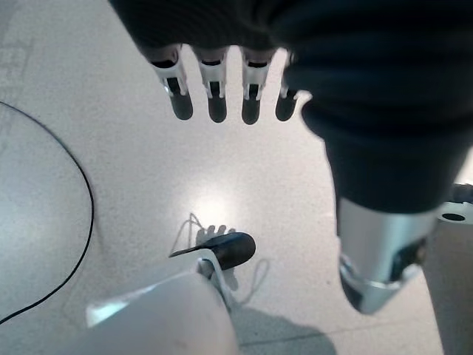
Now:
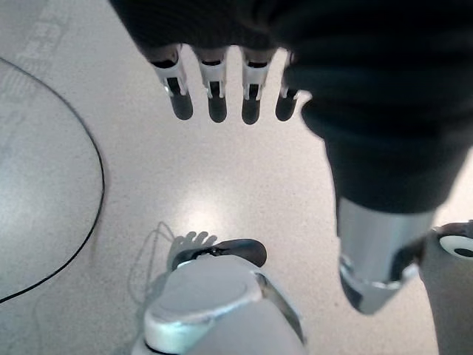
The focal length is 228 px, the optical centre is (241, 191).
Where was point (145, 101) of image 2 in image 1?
[118, 112]
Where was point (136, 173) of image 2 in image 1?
[119, 184]
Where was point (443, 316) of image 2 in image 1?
[437, 280]
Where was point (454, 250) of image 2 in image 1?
[442, 215]
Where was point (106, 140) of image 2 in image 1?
[86, 156]
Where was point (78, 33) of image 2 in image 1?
[43, 53]
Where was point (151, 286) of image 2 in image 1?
hidden
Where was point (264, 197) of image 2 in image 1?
[247, 189]
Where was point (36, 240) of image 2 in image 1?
[36, 262]
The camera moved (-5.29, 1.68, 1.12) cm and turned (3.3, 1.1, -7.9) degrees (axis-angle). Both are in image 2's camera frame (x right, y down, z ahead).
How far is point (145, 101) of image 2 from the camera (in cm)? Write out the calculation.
In image 1: (118, 112)
Lens distortion: small
Corrected for the turn = (118, 112) rotated by (-3.3, -1.1, 7.9) degrees = (126, 110)
Parallax in x = 126 - 145 = -19 px
Pixels from centre = 126 - 241 = -115 px
Depth = (focal length * move right - pixels from centre * move ahead) / parallax = (228 * (-5.29) - (-115) * 1.12) / (-19) = (-1206.12 - (-128.8)) / (-19) = -1077.32 / (-19) = 56.7 cm
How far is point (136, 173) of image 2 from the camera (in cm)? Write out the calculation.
In image 1: (119, 184)
Lens distortion: small
Corrected for the turn = (119, 184) rotated by (-3.3, -1.1, 7.9) degrees = (115, 180)
Parallax in x = 115 - 136 = -21 px
Pixels from centre = 115 - 241 = -126 px
Depth = (focal length * move right - pixels from centre * move ahead) / parallax = (228 * (-5.29) - (-126) * 1.12) / (-21) = (-1206.12 - (-141.12)) / (-21) = -1065 / (-21) = 50.7 cm
